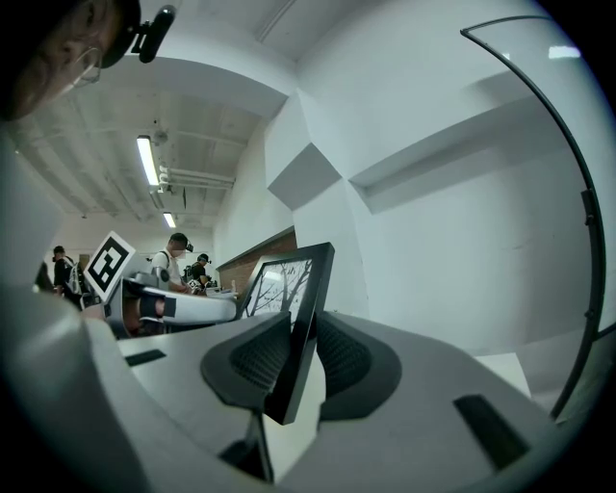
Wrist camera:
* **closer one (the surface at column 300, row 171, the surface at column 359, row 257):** surface at column 359, row 257
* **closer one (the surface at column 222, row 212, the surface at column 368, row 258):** surface at column 368, row 258
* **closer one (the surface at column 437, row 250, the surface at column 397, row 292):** surface at column 437, row 250
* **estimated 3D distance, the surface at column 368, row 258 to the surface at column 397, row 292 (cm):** 25.2
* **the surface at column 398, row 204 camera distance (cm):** 62.0
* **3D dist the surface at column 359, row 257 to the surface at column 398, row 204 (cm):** 33.5
